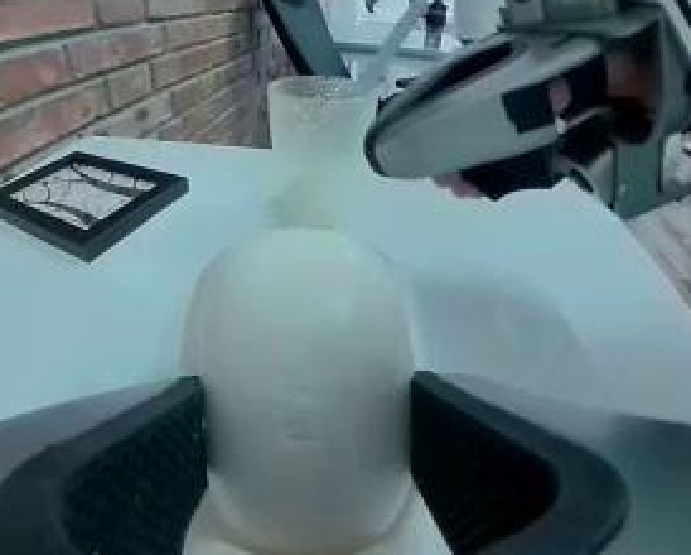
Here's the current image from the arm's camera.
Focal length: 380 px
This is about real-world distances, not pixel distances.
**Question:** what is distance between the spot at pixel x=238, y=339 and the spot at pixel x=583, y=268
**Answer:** Approximately 26.2 cm.

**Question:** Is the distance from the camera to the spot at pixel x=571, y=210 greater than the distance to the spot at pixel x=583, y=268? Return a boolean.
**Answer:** True

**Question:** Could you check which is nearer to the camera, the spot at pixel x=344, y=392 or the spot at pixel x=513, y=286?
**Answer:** The spot at pixel x=344, y=392.

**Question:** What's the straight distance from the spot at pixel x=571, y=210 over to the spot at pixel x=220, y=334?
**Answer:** Approximately 34.1 cm.

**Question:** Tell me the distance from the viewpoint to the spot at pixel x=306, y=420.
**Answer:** Approximately 9.1 cm.

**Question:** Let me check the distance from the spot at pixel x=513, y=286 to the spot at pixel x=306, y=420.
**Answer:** Approximately 19.4 cm.

